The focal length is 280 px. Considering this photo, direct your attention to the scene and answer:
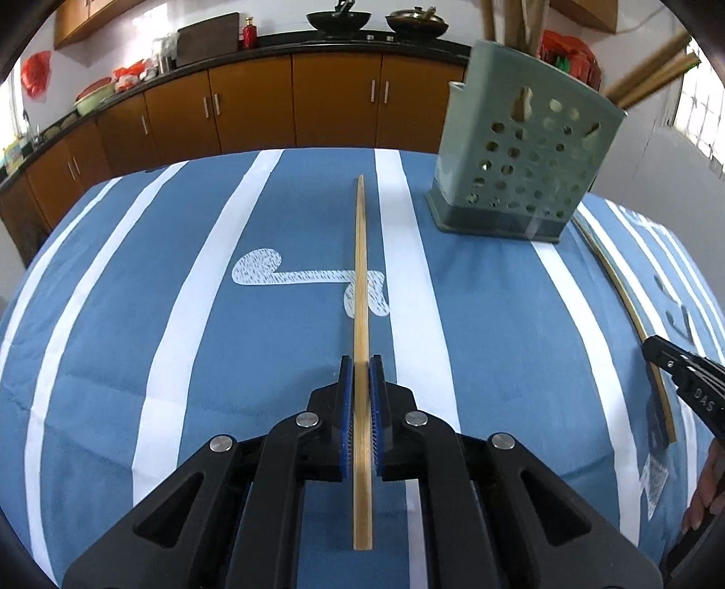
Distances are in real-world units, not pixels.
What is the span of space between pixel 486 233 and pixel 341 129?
3.870ft

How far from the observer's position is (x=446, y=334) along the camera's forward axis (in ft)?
0.48

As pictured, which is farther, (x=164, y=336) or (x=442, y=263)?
(x=442, y=263)

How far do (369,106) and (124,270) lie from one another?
48.21 inches

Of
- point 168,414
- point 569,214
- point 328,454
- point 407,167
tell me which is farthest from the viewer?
point 407,167

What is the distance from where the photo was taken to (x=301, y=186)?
232 mm

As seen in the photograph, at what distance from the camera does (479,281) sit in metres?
0.17

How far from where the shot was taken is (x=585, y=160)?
0.14 metres

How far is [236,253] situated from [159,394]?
0.344 feet

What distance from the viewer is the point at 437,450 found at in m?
0.06

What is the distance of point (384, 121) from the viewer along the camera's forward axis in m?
1.11

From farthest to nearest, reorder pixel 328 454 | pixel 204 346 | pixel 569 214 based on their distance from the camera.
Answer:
pixel 569 214, pixel 204 346, pixel 328 454

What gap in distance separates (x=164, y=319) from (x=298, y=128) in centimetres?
124.0

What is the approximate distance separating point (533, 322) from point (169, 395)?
0.702 feet

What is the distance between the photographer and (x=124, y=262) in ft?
0.54

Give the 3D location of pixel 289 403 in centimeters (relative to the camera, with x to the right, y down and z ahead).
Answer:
(-3.3, 4.9, 11.8)

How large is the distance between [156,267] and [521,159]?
0.27 meters

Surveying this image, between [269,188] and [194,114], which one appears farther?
[194,114]

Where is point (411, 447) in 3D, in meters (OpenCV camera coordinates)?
(0.013, 0.042, 0.067)

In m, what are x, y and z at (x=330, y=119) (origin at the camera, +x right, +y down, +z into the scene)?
(-0.143, -0.787, 1.077)

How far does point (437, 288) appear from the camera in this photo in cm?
16.7

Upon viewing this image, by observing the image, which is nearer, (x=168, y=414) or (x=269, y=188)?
(x=168, y=414)

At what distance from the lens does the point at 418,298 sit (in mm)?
161
